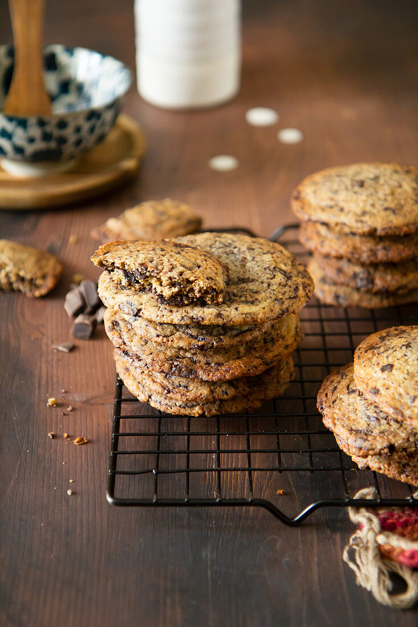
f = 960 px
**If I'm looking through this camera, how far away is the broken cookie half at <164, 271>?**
The broken cookie half at <164, 271> sits about 17.0 inches away.

